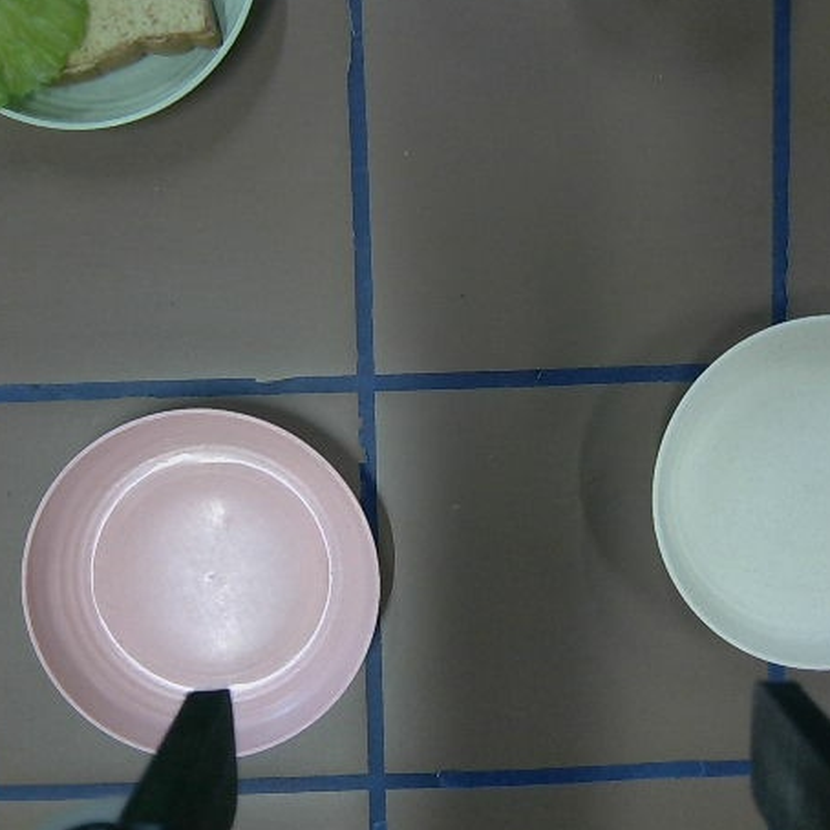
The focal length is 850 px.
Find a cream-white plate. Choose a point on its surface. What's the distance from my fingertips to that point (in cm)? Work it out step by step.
Where the fingertips would meet: at (487, 704), depth ≈ 16.0 cm
Cream-white plate: at (829, 489), depth ≈ 50.1 cm
Ahead = object depth - fingertip depth = 50.1 - 16.0 = 34.1 cm
Right of the fingertips ≈ 22.8 cm
Down from the fingertips ≈ -0.5 cm
Total distance = sqrt(ahead^2 + right^2 + down^2) = sqrt(34.1^2 + 22.8^2 + (-0.5)^2) = 41.0 cm
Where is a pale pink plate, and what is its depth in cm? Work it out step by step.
Location: (202, 578)
Edges: (22, 571), (379, 590)
Size in pixels = sqrt((379 - 22)^2 + (590 - 571)^2) = 358 px
Actual size ≈ 20.3 cm
Depth = focal length * actual size / size in pixels = 850 * 20.3 / 358 = 48.2 cm
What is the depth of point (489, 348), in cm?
49.9
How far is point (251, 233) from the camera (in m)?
0.493
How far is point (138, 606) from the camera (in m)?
0.503
